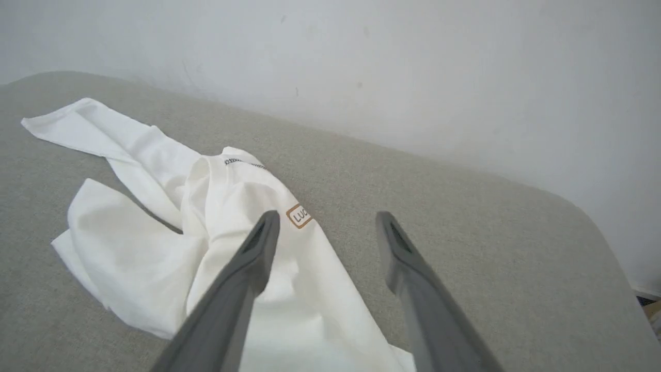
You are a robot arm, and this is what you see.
[request] Tell me how far into the scene the spot at pixel (494, 291) sits, measured from the camera. [cm] Answer in a sentence.
[reply] The depth at the spot at pixel (494, 291) is 25.5 centimetres.
[request] From the spot at pixel (264, 188), how far is the spot at pixel (494, 291) in cm? Answer in a sentence.
[reply] distance from the spot at pixel (264, 188) to the spot at pixel (494, 291) is roughly 25.2 centimetres
[request] Compare the depth of the spot at pixel (208, 304) and the spot at pixel (485, 244); which is closer to the camera? Answer in a sentence.
[reply] From the camera's viewpoint, the closer of the spot at pixel (208, 304) and the spot at pixel (485, 244) is the spot at pixel (208, 304).
[request] Determine whether the spot at pixel (228, 295) is located at a distance greater than 4.6 centimetres from the camera. True or false?
[reply] true
